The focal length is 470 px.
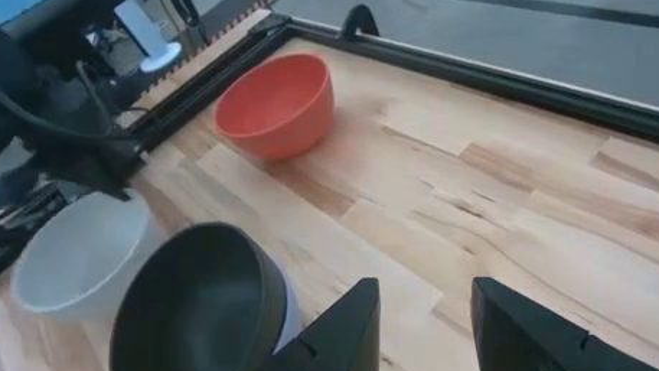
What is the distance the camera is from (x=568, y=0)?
2.015 meters

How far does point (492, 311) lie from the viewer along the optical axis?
8.5 cm

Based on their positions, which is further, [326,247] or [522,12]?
[522,12]

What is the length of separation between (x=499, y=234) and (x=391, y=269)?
0.101 meters

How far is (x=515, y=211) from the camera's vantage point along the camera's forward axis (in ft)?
1.335

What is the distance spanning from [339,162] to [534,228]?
9.39 inches

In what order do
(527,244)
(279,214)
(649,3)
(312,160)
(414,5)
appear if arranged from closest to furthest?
1. (527,244)
2. (279,214)
3. (312,160)
4. (649,3)
5. (414,5)

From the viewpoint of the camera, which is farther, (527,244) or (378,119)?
(378,119)

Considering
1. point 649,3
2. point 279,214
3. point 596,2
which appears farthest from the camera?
point 596,2

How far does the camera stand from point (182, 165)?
68.3 centimetres

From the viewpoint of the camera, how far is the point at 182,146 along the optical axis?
2.354 ft

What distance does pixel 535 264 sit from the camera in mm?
365

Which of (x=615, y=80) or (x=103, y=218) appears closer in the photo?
(x=103, y=218)

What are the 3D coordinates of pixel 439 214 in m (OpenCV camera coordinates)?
(0.105, 0.028, 0.440)

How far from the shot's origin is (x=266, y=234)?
519 mm

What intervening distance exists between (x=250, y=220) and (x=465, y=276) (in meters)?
0.262

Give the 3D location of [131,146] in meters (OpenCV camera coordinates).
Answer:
(-0.287, -0.056, 0.728)

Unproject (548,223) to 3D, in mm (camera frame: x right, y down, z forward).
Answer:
(189, 32, 385)

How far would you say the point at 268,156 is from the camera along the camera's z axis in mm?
568

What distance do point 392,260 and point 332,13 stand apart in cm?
262.5

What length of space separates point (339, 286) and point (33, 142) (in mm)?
314

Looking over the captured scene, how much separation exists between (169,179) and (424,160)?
363mm

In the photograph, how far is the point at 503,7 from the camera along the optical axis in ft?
7.152
